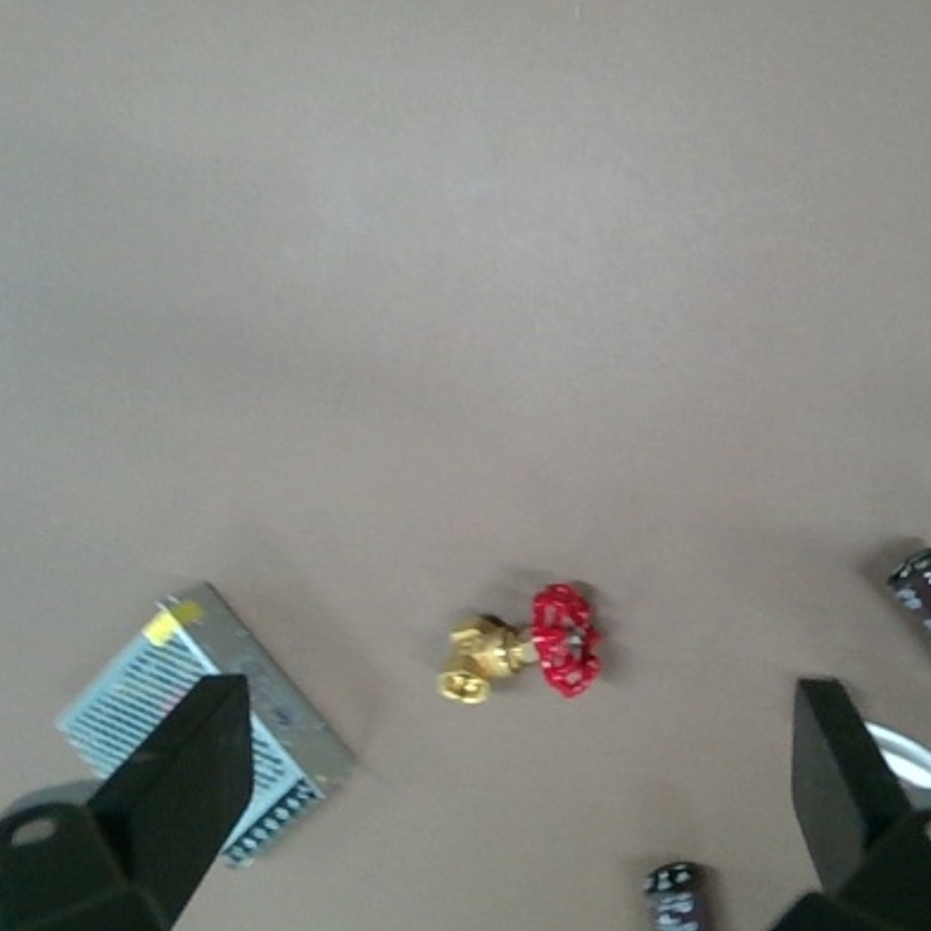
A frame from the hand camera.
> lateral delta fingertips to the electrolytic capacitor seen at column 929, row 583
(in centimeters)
The left/right displacement of the electrolytic capacitor seen at column 929, row 583 relative to the tool tip is 16.0 centimeters to the right.
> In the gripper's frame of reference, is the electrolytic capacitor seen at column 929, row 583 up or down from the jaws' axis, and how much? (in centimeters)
In the gripper's own frame, the vertical correction needed to align with the electrolytic capacitor seen at column 929, row 583 is 4.4 centimeters down.
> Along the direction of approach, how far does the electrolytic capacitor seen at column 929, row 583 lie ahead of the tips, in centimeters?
Along the gripper's pointing direction, the electrolytic capacitor seen at column 929, row 583 lies ahead of the fingertips by 22.6 centimeters.
